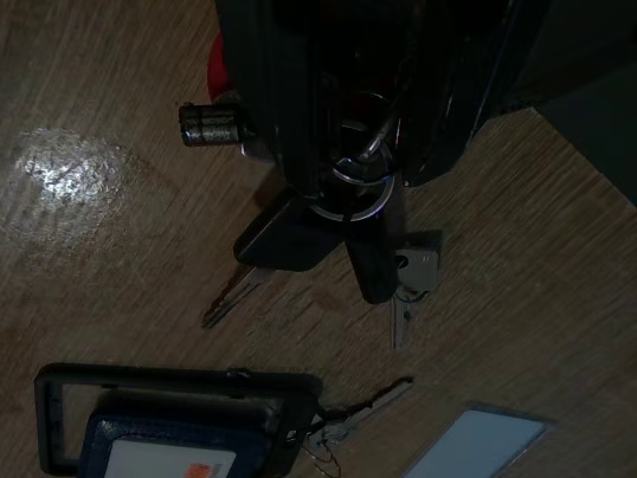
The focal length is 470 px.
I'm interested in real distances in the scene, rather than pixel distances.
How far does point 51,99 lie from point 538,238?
158mm

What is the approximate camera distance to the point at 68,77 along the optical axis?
0.111 meters

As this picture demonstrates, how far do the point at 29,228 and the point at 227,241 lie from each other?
56 millimetres

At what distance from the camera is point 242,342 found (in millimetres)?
176

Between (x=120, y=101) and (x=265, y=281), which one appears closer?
(x=120, y=101)

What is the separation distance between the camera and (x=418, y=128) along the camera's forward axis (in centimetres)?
8.6

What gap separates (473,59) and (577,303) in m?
0.162

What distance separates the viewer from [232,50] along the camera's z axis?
0.067m

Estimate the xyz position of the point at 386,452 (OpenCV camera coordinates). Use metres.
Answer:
(0.035, 0.110, 0.240)

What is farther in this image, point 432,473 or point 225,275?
point 432,473

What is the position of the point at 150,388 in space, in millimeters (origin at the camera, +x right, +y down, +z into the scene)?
(-64, 57, 178)

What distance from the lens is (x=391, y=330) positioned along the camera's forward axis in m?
0.185

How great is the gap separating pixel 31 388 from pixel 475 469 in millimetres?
230

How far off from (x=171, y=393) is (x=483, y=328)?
0.129 meters

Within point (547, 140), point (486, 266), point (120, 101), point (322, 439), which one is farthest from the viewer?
point (322, 439)

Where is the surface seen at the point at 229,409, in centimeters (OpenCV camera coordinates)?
(-3.7, 7.1, 19.5)

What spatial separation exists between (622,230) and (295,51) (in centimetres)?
16.1

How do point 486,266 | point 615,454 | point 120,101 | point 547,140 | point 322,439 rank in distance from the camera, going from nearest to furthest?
1. point 120,101
2. point 547,140
3. point 486,266
4. point 322,439
5. point 615,454

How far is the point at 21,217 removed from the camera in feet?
0.430

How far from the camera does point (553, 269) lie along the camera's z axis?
17.9 centimetres

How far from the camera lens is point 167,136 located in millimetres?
124

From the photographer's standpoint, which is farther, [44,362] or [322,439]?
[322,439]

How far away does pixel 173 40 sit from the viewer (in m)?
0.111
